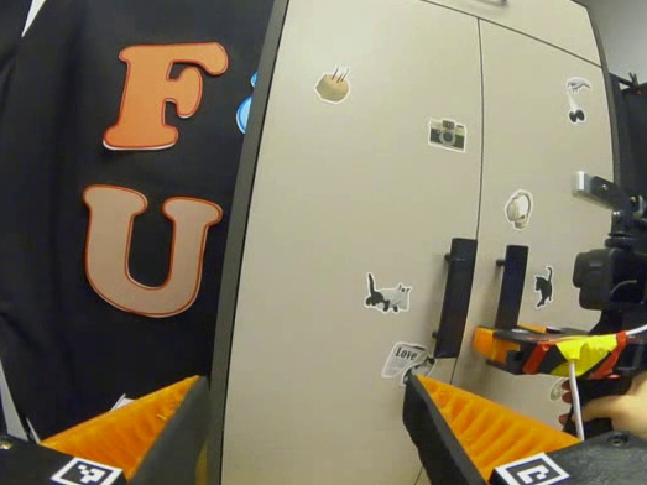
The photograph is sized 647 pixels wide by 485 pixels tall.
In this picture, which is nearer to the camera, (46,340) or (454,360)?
(454,360)

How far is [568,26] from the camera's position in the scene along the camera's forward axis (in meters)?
0.477

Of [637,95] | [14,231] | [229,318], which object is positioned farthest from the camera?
[637,95]

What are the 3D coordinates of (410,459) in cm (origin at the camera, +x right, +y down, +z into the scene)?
(11.1, 32.0, 42.9)

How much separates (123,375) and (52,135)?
685mm

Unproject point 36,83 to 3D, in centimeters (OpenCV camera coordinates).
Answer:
(-70.6, -41.3, 70.4)

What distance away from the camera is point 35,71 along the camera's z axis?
2.288 feet

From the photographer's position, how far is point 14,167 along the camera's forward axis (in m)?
0.697

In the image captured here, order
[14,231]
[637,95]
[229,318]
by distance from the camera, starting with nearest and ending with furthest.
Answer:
1. [229,318]
2. [14,231]
3. [637,95]

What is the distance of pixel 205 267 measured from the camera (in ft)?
2.761

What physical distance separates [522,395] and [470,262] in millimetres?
255

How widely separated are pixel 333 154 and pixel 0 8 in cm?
93.9

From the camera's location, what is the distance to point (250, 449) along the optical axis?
1.256ft

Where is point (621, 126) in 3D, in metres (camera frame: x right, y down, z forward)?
(1.072, -0.416, 1.058)

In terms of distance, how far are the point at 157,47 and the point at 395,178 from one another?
78.4cm

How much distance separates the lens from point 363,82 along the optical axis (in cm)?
39.7

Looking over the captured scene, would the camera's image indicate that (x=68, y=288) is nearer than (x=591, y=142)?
No

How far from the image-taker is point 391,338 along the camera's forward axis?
1.346ft

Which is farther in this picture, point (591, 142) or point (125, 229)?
point (125, 229)

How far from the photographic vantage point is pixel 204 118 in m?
0.837

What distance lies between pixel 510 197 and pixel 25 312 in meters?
1.009

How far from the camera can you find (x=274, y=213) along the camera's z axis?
1.242 ft

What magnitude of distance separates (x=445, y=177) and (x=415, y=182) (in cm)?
4.0
